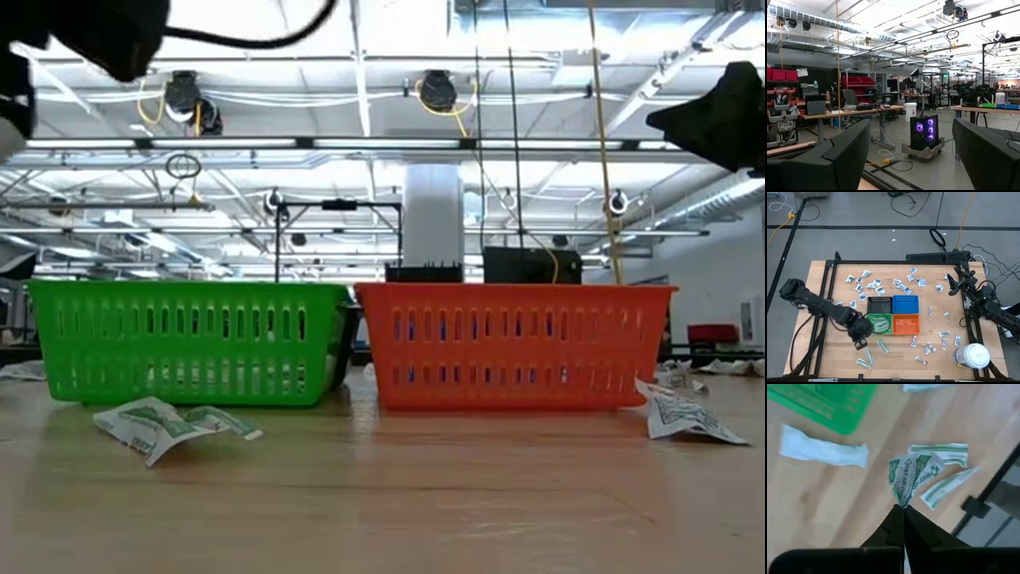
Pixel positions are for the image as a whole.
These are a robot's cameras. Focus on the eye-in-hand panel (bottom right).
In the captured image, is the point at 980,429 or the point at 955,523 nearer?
the point at 980,429

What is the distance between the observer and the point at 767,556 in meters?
0.204

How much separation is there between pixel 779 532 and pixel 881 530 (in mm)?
187

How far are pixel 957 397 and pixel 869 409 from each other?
0.336ft

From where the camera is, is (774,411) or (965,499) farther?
(965,499)

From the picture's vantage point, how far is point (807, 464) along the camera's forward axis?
0.174m

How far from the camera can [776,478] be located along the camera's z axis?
170mm

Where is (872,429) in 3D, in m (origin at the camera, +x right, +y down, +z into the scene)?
(-0.022, -0.053, 0.182)

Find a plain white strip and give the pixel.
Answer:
(823, 450)

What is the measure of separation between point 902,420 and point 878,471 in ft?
0.210

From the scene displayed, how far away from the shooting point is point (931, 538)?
64mm

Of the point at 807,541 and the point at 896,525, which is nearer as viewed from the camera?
the point at 896,525

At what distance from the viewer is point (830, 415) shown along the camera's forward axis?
0.415 ft

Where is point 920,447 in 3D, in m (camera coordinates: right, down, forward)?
(0.032, -0.037, 0.207)

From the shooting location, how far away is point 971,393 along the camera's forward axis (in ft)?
0.657

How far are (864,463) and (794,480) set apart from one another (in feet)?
0.256

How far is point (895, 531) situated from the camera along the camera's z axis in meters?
0.070

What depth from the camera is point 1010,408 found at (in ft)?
0.741
